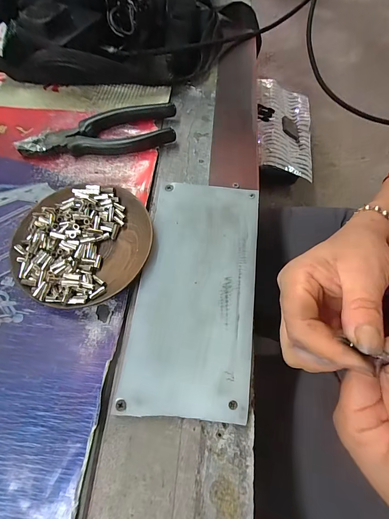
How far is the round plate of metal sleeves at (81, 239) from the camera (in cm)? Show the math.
Opposite edges: (10, 247), (151, 246)
True span across the line of sight: about 12.1 cm
Span in the image = sqrt((151 - 10)^2 + (247 - 246)^2) = 141 px
Focal length: about 290 px
Distance from the camera = focal length * true span / span in the image = 290 * 12.1 / 141 = 24.9 cm
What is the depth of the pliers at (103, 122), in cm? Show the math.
Opposite edges: (15, 143), (173, 116)
True span across the line of sight: about 17.0 cm
Span in the image = sqrt((173 - 15)^2 + (143 - 116)^2) = 160 px
Distance from the camera = focal length * true span / span in the image = 290 * 17.0 / 160 = 30.8 cm
